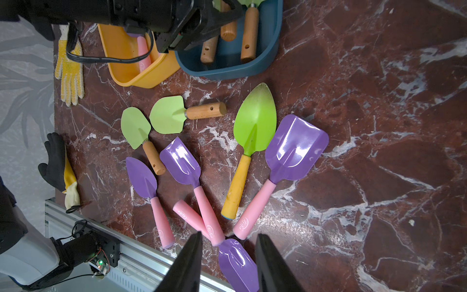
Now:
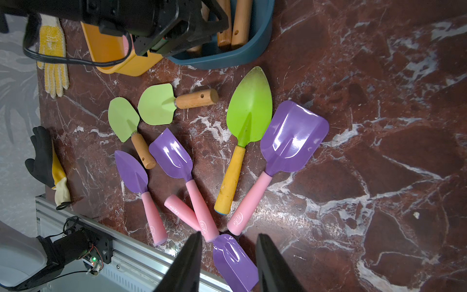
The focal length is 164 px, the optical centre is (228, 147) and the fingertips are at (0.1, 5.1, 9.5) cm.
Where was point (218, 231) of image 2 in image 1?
[224, 236]
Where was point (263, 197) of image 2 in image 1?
[267, 203]
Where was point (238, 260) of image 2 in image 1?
[243, 265]
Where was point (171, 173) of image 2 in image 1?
[180, 179]
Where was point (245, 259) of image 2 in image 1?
[250, 263]
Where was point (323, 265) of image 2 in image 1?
[324, 269]
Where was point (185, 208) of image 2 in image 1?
[192, 213]
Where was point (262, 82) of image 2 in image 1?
[267, 96]
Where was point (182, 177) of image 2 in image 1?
[190, 183]
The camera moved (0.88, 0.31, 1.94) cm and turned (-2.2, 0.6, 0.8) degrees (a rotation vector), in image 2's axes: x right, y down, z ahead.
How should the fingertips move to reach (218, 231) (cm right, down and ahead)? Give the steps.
Match in image 1: (224, 236)
Lens distortion: small
Corrected for the turn = (224, 236) rotated by (2.2, -0.6, -0.8) degrees = (224, 228)
Parallax in x = 224 - 218 = 6 px, too small to triangulate
Depth by eye ≈ 28.3 cm
Right of the camera ≈ -1.6 cm
Down from the camera ≈ 13.6 cm
Offset = (right, down, depth) - fingertips = (-1.6, 13.6, 28.3) - (0.1, 5.1, 9.5) = (-1.7, 8.5, 18.8) cm
Between the fingers? no
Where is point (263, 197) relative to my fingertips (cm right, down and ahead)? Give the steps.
Match in image 1: (267, 203)
Lens distortion: small
Corrected for the turn = (267, 203) rotated by (2.2, -0.6, -0.8) degrees = (265, 195)
Parallax in x = 265 - 263 = 2 px, too small to triangulate
Depth by eye ≈ 26.5 cm
Right of the camera ≈ 5.6 cm
Down from the camera ≈ 7.6 cm
Offset = (right, down, depth) - fingertips = (5.6, 7.6, 26.5) - (0.1, 5.1, 9.5) = (5.5, 2.5, 17.0) cm
Between the fingers? no
